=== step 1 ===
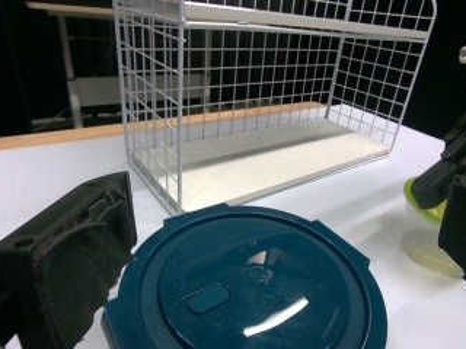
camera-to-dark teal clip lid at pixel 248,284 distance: 177 millimetres
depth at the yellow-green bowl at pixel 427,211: 268 millimetres
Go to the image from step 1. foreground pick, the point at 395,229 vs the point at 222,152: The point at 395,229
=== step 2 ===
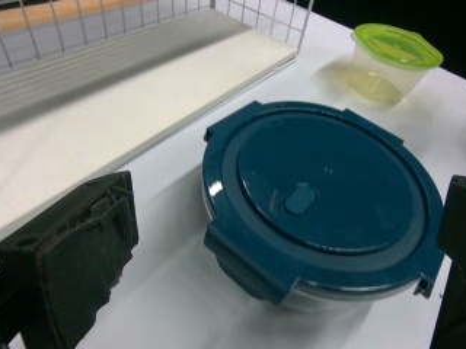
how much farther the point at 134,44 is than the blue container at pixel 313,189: 186 millimetres
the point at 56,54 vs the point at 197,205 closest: The point at 197,205
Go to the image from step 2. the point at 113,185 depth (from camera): 83 millimetres
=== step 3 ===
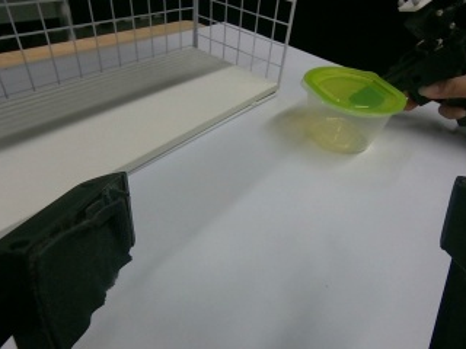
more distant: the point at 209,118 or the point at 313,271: The point at 209,118
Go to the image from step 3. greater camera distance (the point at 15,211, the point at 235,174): The point at 235,174
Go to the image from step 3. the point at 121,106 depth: 332 millimetres
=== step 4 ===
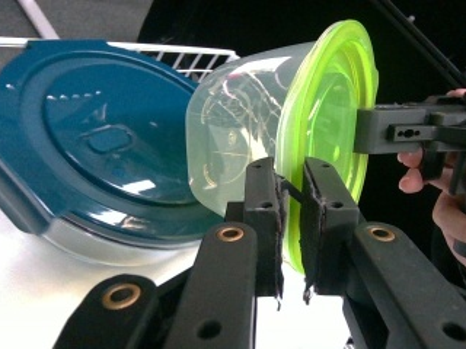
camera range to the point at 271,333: 458 millimetres
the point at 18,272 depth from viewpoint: 333 millimetres
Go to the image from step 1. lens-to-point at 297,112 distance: 702 millimetres
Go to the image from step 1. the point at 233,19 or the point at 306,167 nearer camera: The point at 233,19
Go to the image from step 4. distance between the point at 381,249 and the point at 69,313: 359 millimetres
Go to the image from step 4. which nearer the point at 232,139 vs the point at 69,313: The point at 232,139
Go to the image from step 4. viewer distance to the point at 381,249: 63 millimetres
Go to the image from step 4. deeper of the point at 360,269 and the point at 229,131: The point at 229,131
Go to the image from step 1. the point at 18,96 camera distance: 1556 millimetres
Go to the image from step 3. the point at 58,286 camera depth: 63 millimetres
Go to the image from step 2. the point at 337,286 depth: 141 millimetres
